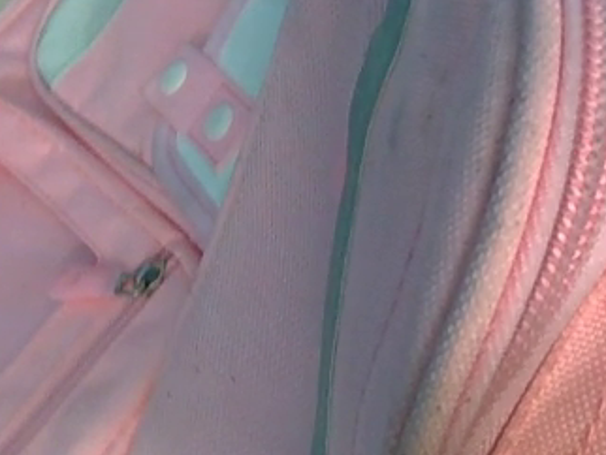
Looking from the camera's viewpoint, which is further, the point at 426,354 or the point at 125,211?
the point at 125,211

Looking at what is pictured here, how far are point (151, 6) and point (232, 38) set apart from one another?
4.8 centimetres

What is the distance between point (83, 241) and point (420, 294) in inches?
8.82

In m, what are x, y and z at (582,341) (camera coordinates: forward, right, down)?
(0.092, 0.037, 0.015)

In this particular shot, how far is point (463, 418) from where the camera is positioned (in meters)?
0.08

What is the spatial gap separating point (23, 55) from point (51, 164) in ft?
0.23

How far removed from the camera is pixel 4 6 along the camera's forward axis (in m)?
0.40

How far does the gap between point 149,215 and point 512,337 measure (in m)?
0.21

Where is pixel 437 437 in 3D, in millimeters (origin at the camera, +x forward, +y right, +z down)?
(81, 15, 24)

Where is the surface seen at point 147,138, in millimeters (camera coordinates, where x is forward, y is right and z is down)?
(297, -60, -35)

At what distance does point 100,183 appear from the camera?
0.29 m

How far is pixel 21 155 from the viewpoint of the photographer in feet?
1.04

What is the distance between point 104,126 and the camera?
30.7 centimetres

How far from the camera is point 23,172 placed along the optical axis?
0.31 m

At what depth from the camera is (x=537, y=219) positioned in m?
0.09

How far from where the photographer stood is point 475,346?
0.08 meters

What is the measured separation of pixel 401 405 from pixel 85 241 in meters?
0.23

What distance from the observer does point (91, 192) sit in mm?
295

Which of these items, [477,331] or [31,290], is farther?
[31,290]

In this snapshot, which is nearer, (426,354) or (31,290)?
(426,354)

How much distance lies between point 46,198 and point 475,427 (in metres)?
0.25
